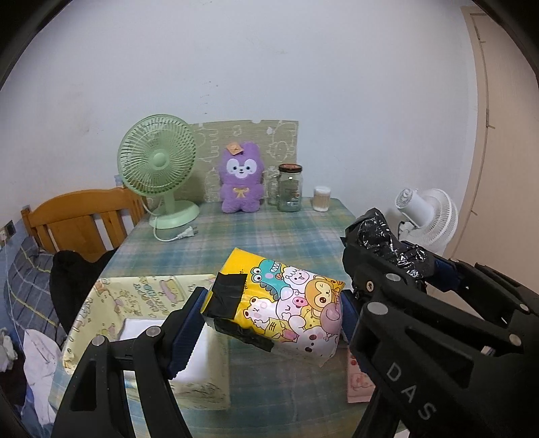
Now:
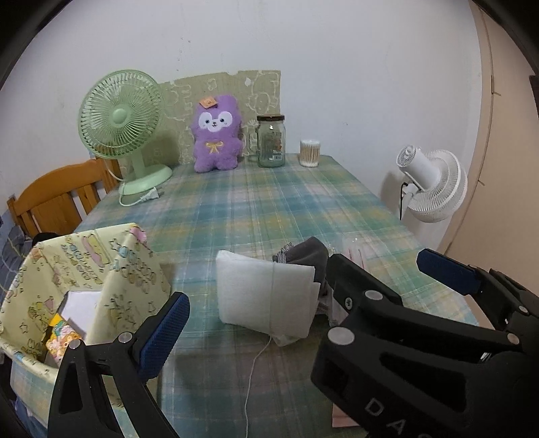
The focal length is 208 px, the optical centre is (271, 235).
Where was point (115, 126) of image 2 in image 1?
[155, 169]
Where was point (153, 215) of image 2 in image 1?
[192, 253]
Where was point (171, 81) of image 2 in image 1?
[200, 124]
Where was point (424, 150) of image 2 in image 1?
[420, 190]
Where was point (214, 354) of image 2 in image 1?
[267, 362]
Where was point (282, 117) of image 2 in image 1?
[300, 169]
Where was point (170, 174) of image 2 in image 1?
[198, 211]
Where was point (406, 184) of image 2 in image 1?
[403, 223]
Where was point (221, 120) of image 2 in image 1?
[247, 167]
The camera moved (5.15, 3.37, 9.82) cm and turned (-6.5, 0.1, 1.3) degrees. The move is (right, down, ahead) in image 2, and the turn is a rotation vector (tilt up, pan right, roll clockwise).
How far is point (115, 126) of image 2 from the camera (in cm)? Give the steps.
In image 1: (155, 169)
Lens distortion: too large to triangulate
Estimated depth ≈ 30.5 cm
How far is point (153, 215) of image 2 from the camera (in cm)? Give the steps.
In image 1: (192, 253)
Lens distortion: too large to triangulate
Estimated depth ≈ 35.9 cm
